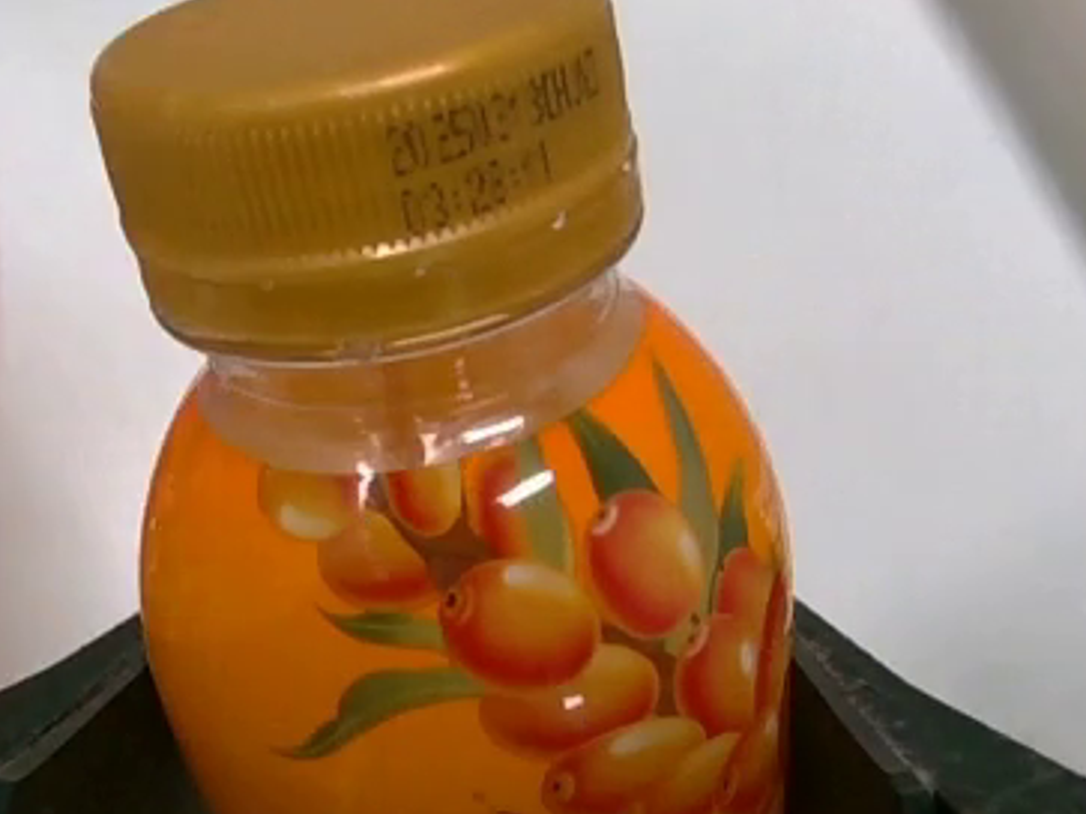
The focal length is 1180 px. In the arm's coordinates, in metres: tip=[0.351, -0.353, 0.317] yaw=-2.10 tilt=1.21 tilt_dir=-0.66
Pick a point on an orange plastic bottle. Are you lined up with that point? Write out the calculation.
Orange plastic bottle: pixel (468, 620)
Spot straight below the gripper: (491, 613)
Error right in the image ≈ -0.020 m
Error up in the image ≈ -0.013 m
Image right, in the arm's axes = (cos(yaw), sin(yaw)) = (cos(-2.10), sin(-2.10)) = (-0.505, -0.863)
Image up, in the arm's axes = (-sin(yaw), cos(yaw)) = (0.863, -0.505)
Move = error right × image right + error up × image up = -0.020 × (-0.505, -0.863) + (-0.013) × (0.863, -0.505) = (-0.001, 0.024) m
Target = tip + move = (0.351, -0.353) + (-0.001, 0.024) = (0.350, -0.329) m
Length of the move = √((-0.001)² + 0.024²) = 0.024 m
Lined up (within 0.02 m)? 0.024 ≥ 0.02, so no
